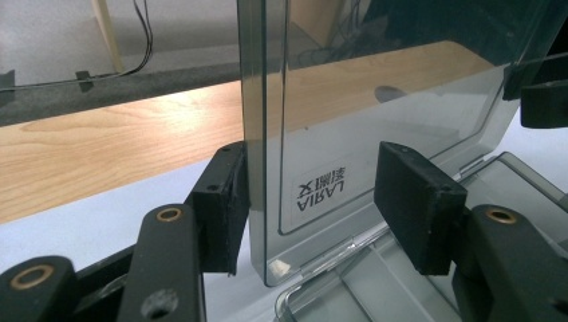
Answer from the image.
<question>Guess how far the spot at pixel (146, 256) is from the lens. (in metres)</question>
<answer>0.058 metres.</answer>
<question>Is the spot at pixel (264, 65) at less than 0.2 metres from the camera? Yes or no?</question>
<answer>Yes.</answer>
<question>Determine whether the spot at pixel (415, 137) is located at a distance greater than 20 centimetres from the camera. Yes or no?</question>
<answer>No.</answer>
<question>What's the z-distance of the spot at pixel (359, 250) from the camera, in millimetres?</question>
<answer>131 millimetres.</answer>
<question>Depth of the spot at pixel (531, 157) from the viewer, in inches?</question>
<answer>11.0 inches.</answer>
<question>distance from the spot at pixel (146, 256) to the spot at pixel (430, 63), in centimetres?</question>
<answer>13.2 centimetres.</answer>
